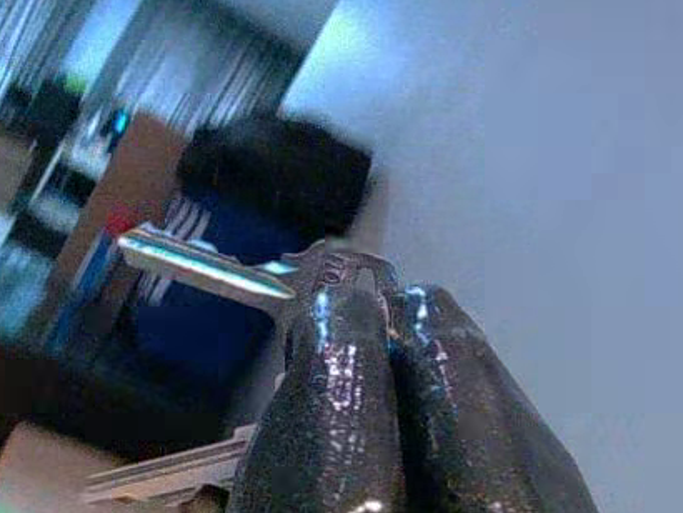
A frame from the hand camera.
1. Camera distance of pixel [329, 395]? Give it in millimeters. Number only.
64
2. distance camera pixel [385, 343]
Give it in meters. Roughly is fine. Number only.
0.08
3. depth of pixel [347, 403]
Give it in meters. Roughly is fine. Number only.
0.06
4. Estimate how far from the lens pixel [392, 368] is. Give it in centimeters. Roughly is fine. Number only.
7
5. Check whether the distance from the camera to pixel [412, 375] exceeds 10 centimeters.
No.
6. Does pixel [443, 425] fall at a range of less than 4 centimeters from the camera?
No.
